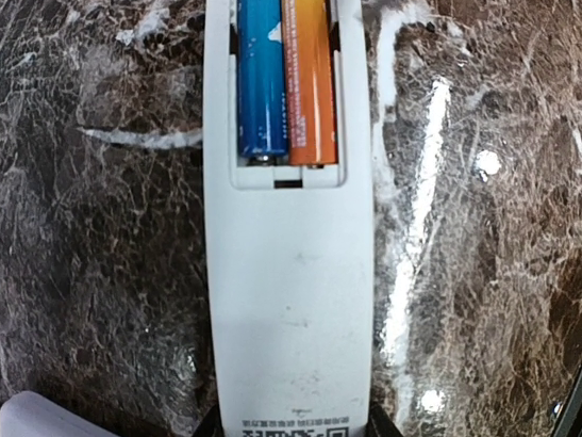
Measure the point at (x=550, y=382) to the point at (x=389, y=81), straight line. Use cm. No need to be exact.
11 centimetres
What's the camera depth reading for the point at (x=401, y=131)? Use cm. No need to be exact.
9 centimetres
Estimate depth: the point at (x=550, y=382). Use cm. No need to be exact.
10 centimetres
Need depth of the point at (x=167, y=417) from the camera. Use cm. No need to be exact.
10 centimetres
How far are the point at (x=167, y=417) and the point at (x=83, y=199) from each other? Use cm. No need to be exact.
7 centimetres
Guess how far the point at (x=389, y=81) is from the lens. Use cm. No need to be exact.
9 centimetres
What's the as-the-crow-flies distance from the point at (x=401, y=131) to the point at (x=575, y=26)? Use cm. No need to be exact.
9 centimetres
